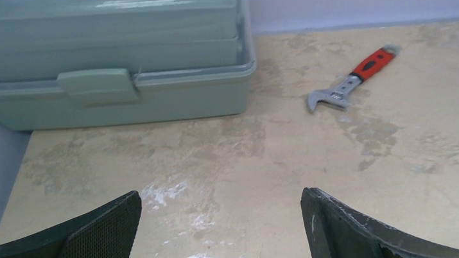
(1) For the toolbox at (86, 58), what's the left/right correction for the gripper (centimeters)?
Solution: Left 18.7 centimeters
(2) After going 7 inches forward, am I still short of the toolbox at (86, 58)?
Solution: Yes
